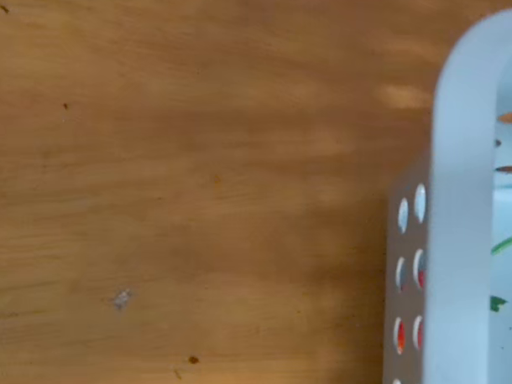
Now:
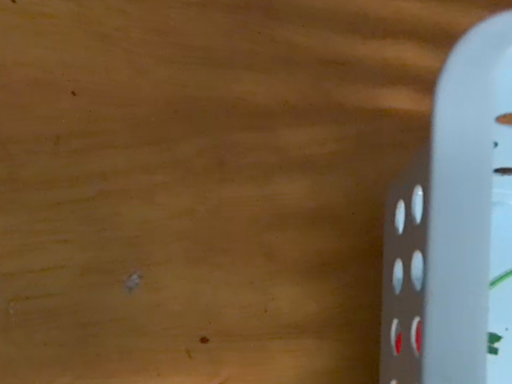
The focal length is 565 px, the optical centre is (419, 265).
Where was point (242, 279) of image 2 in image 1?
[235, 298]
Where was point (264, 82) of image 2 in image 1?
[261, 98]
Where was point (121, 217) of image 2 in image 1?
[111, 233]
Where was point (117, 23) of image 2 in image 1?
[112, 36]
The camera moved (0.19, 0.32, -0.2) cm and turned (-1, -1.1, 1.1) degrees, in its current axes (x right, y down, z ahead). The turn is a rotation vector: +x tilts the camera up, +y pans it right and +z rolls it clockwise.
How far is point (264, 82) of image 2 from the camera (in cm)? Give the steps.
Same point in image 1: (261, 98)
Lens distortion: small, but non-square pixels can throw off triangulation
Depth by eye ≈ 17.5 cm
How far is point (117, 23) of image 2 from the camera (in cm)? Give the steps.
Same point in image 1: (112, 36)
Lens distortion: small, but non-square pixels can throw off triangulation
Depth by eye ≈ 16.2 cm
